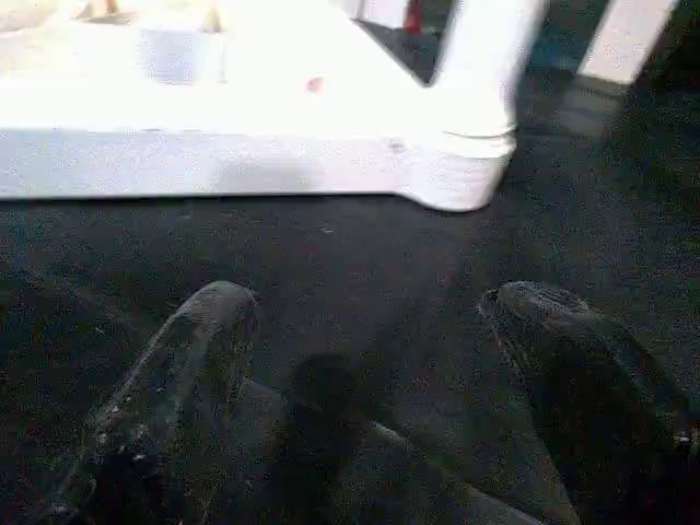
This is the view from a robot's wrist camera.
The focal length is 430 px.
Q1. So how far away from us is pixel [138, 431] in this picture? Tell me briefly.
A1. The depth is 6.1 centimeters.

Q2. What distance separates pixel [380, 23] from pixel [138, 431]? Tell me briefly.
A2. Roughly 76.7 centimeters.

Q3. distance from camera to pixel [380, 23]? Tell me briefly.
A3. I'd say 69.8 centimeters.

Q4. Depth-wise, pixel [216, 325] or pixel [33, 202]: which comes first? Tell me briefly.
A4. That would be pixel [216, 325].

